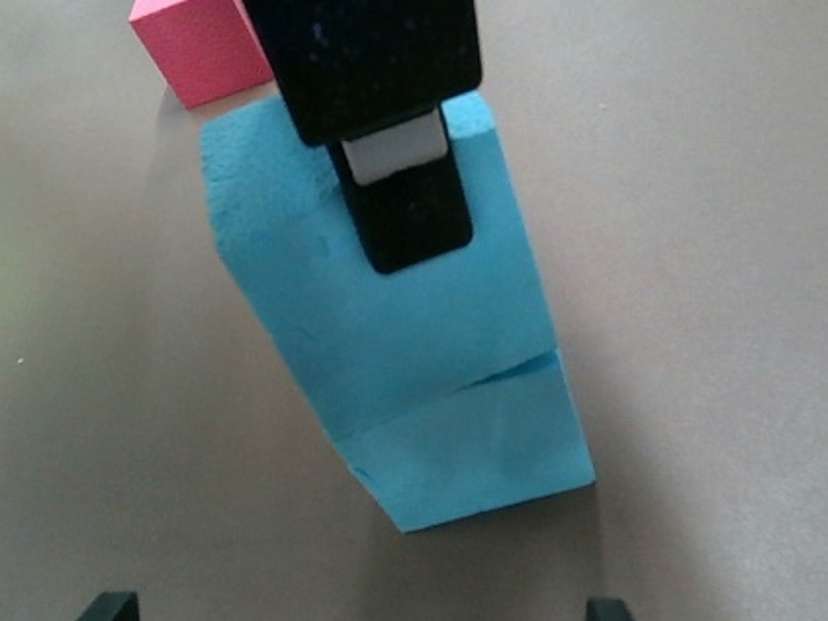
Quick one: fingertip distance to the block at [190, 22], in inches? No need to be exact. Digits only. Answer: 14
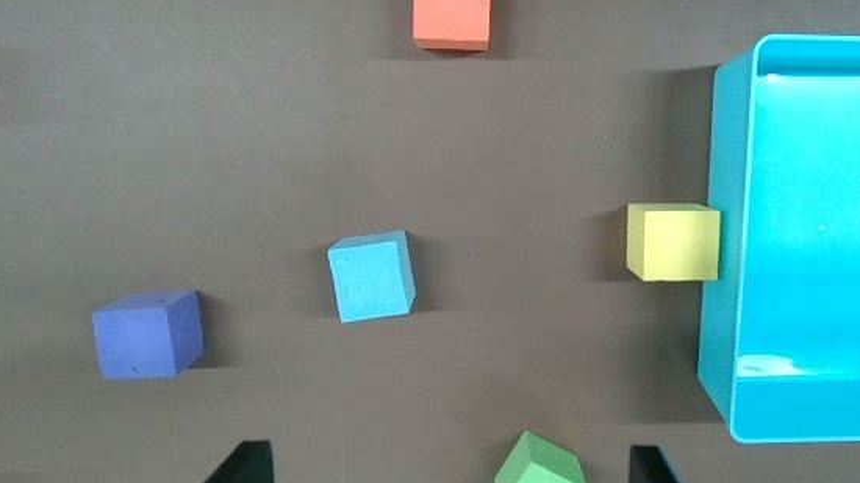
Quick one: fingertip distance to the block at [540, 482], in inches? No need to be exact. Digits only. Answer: 16
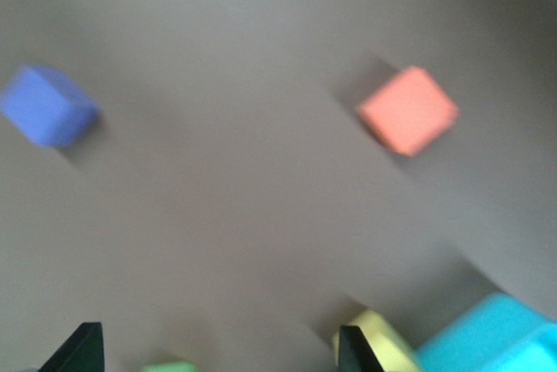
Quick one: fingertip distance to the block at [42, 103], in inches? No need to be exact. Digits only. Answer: 14
